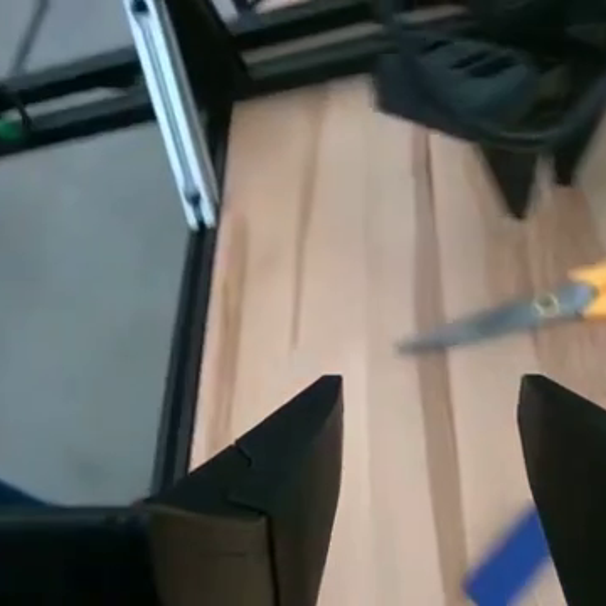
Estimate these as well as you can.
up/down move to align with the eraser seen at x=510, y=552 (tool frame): down: 13 centimetres
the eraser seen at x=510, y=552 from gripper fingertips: 16 centimetres
